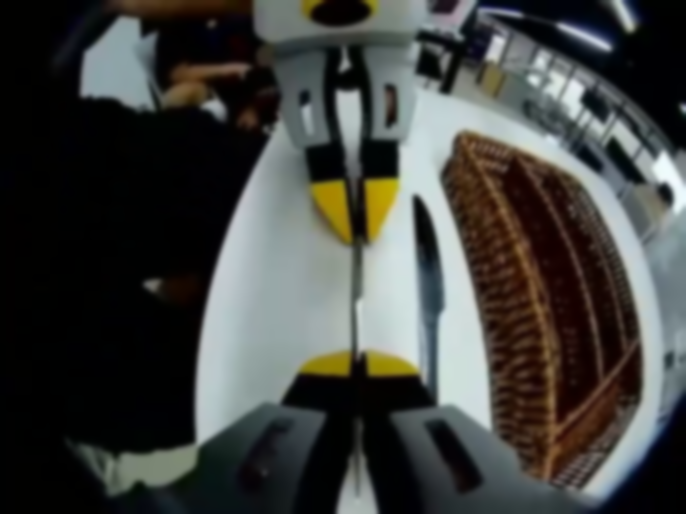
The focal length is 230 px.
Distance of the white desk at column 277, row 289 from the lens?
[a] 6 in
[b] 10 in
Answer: a
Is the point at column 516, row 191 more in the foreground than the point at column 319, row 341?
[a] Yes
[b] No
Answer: b
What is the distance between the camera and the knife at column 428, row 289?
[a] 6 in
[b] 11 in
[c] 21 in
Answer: a
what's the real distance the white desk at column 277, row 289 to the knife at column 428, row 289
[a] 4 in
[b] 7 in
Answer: a
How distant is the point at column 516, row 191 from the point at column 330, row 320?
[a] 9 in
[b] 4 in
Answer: a
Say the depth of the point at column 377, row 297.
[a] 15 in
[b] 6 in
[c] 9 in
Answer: b
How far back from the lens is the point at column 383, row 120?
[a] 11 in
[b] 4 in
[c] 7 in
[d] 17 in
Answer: b
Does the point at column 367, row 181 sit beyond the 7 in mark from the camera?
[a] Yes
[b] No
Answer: b
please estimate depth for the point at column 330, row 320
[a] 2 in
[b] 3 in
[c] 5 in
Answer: c
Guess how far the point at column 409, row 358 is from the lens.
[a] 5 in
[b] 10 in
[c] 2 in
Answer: a
